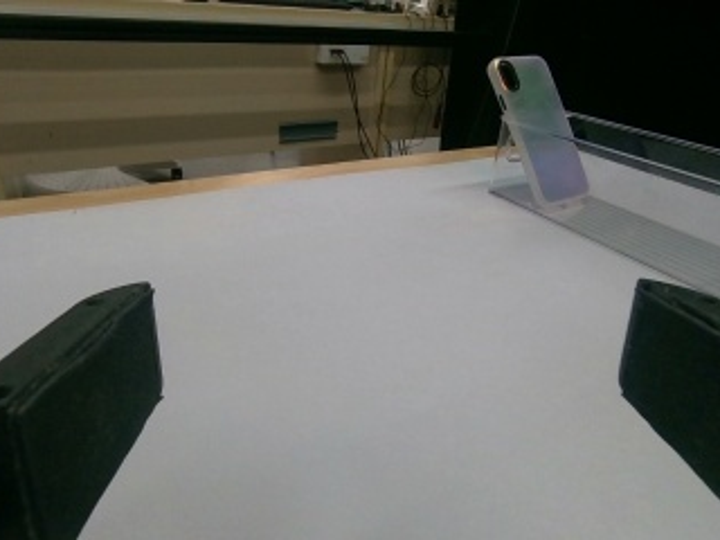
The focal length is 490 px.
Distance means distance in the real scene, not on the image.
Operator: From pixel (x=610, y=169), how far is pixel (x=169, y=354)?
Robot: I'd say 348 millimetres.
Operator: How far back from the lens is the iridescent phone case seen at (x=538, y=131)?
Robot: About 439 millimetres.
Operator: How far away from the viewer does pixel (x=480, y=52) sit?
Robot: Roughly 1436 millimetres from the viewpoint.
